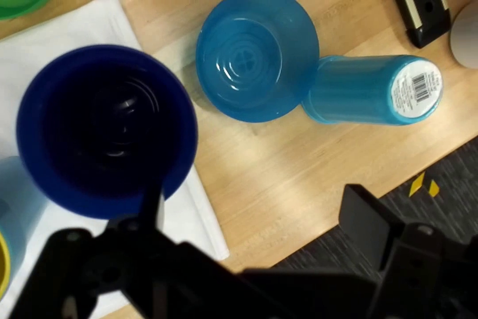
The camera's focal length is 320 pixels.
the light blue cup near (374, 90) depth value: 26.3 cm
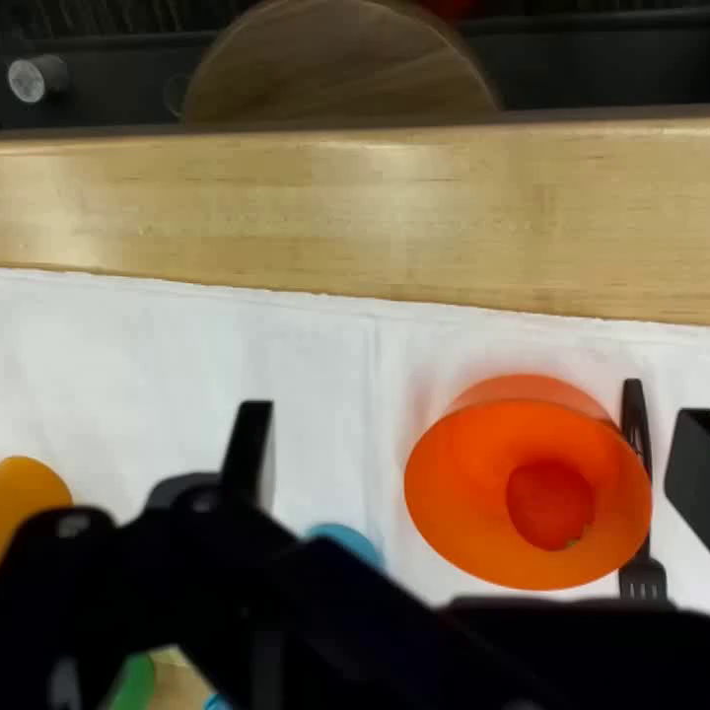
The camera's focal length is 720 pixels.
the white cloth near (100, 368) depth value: 46.0 cm
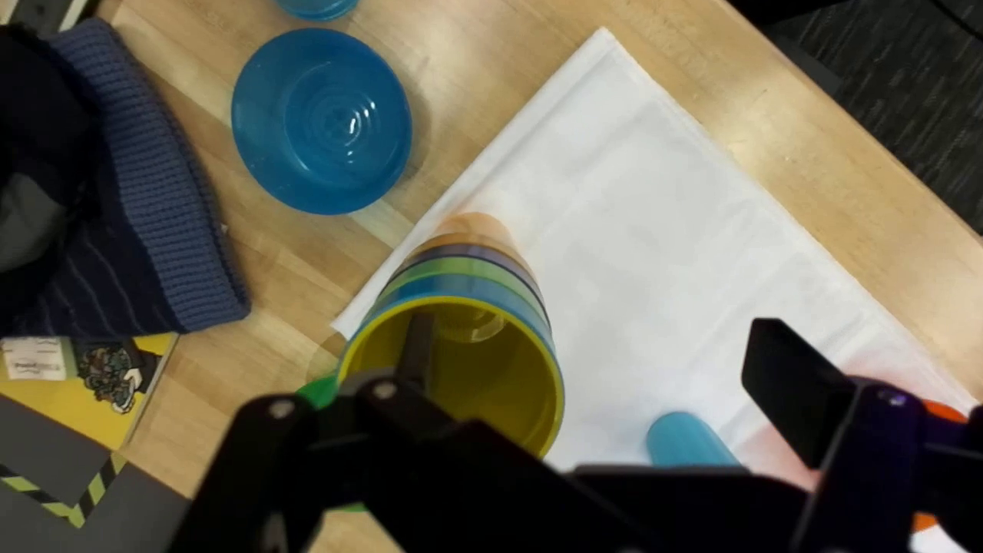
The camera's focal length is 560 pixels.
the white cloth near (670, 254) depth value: 43.8 cm
